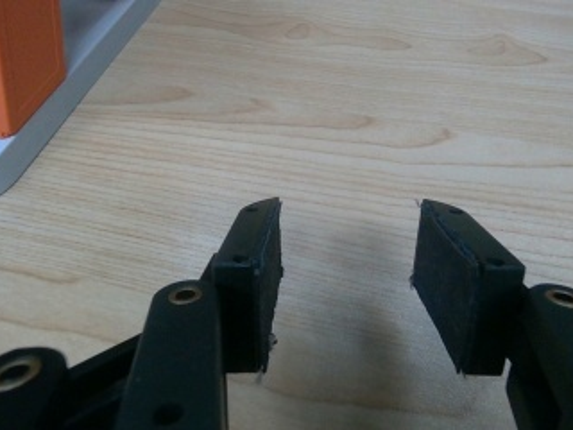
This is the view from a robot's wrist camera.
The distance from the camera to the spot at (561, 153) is 15.3 centimeters.
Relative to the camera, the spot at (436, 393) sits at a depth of 10.8 centimeters.
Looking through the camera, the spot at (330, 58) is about 19.2 centimeters away.
